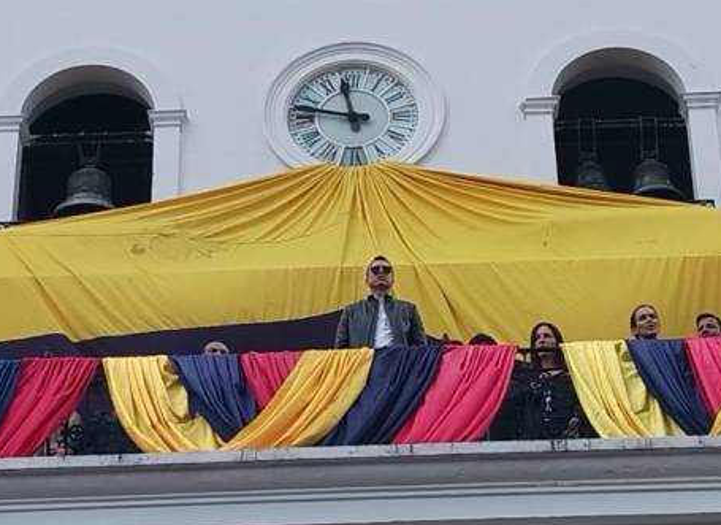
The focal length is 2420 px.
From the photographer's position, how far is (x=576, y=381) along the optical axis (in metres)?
16.6

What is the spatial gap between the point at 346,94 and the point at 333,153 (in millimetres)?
629

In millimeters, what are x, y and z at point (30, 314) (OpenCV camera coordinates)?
(-2656, 421, 19508)

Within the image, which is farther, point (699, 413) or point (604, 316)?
point (604, 316)

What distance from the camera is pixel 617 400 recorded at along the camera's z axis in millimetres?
16429

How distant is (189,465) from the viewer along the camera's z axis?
628 inches

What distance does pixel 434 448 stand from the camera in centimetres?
1594

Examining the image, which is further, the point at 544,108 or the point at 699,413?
the point at 544,108

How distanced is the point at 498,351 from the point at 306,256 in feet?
12.1

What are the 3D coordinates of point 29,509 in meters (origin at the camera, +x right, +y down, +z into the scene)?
(-2.19, 1.63, 15.98)

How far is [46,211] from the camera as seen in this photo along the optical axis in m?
22.5

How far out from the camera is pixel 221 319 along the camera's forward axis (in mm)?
19635

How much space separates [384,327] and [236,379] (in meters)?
1.27

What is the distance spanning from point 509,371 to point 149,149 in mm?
6930

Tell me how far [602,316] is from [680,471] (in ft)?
11.8

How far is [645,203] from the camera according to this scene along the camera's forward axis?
20355mm

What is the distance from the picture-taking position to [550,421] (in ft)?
54.4

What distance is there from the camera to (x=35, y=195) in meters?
22.5

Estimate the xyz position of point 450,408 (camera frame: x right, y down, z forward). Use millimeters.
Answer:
(614, 990, 16443)

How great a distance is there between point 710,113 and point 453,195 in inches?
113
